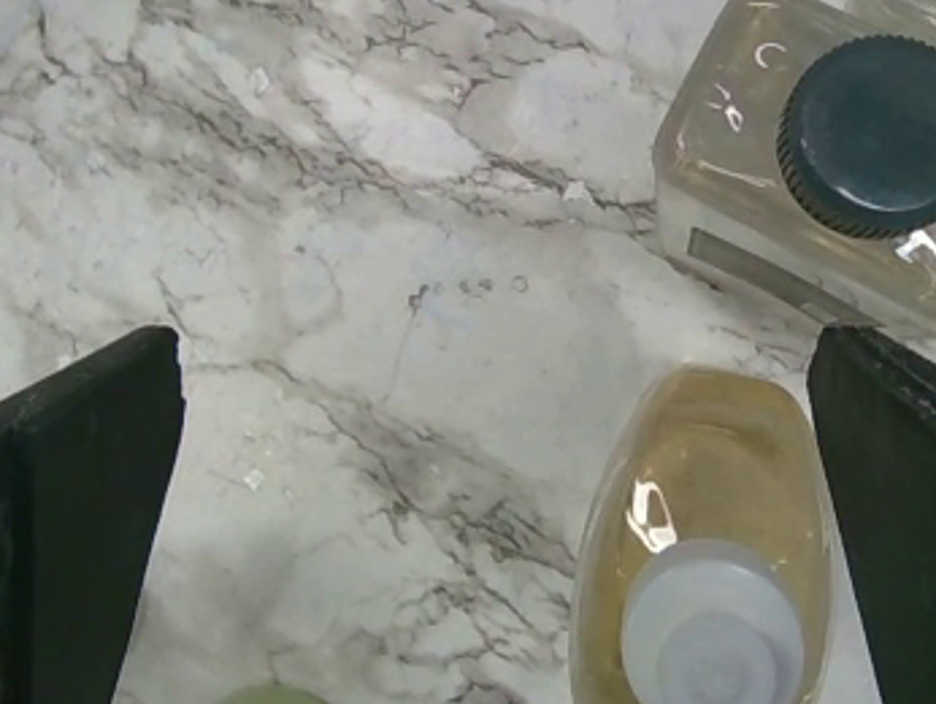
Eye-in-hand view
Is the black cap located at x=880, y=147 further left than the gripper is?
Nope
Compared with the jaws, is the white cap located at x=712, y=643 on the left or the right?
Right
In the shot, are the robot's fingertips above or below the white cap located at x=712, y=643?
Above
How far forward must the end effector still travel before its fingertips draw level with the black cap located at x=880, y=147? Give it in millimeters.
44 mm
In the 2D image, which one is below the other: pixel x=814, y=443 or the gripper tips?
Pixel x=814, y=443
